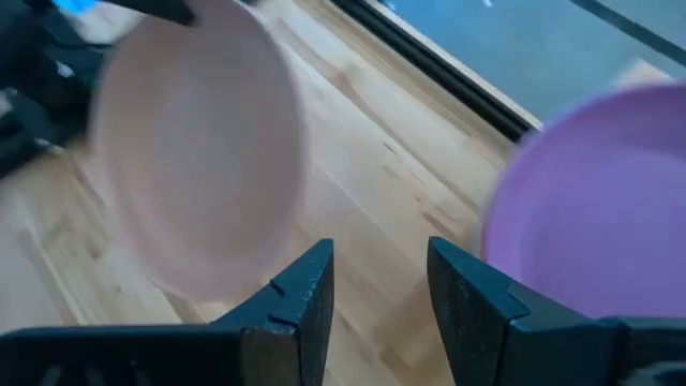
Input: Report the depth value at the point at (178, 279). (in millimetres) Use a full sentence.
Output: Measured from the camera, the point at (178, 279) is 236 mm away.
Input: Report the depth value at the purple plate located at (600, 183). (in millimetres) Use a full sentence.
Output: Measured from the camera, the purple plate located at (600, 183) is 184 mm away.
Input: Report the depth value at the point at (152, 299). (in millimetres) Use a full sentence.
Output: Measured from the camera, the point at (152, 299) is 379 mm away.
Input: Report the depth value at the peach plate located at (198, 139). (in millimetres) Use a full sentence.
Output: Measured from the camera, the peach plate located at (198, 139) is 234 mm away.
